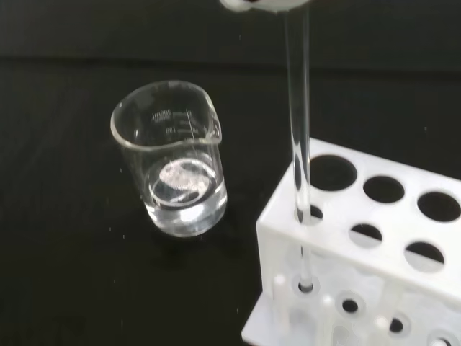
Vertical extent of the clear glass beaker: 99mm
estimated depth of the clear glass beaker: 337mm
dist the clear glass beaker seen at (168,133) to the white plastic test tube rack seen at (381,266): 190mm
